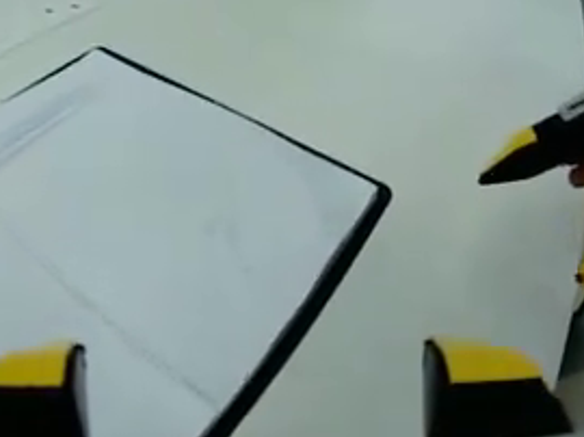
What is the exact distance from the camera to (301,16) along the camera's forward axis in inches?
19.75

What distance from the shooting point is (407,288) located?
286 millimetres

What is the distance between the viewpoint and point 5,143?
0.979 feet

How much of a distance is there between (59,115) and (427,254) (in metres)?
0.299

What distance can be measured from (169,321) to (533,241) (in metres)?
0.269

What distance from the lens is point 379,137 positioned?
0.376 metres

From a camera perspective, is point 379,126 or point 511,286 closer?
point 511,286

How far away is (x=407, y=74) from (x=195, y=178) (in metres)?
0.265

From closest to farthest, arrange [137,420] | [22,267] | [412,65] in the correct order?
[137,420]
[22,267]
[412,65]

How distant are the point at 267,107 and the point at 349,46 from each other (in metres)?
0.150

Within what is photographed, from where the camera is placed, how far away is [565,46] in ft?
1.904

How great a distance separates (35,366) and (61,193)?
221mm

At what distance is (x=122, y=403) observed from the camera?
0.208m

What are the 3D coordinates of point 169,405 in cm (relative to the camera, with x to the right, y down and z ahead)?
(-5.9, 9.6, 21.1)

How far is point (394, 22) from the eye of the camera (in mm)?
527

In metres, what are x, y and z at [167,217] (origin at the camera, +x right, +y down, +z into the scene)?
(-0.078, 0.000, 0.282)

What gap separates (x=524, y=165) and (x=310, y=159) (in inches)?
5.98

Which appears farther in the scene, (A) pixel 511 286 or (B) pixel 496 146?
(B) pixel 496 146

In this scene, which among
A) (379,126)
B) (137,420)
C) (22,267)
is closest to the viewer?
(137,420)

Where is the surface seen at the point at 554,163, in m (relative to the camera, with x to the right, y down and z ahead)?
(0.171, -0.028, 0.259)

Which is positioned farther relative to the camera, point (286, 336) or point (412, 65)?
point (412, 65)

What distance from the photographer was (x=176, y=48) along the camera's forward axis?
0.426 metres

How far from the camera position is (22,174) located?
284 mm
